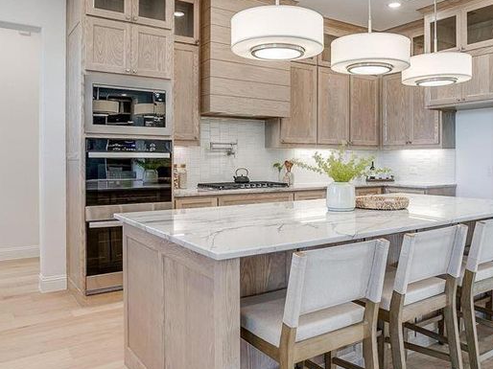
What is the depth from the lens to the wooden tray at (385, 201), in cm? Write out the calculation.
Edges: (355, 202), (409, 202)
Actual size parallel to the image plane ≈ 33.3 cm
Size in pixels = 409 − 355 = 54 px
Focal length ≈ 450 px
Depth = focal length × actual size ÷ size in pixels = 450 × 33.3 ÷ 54 = 277.5 cm
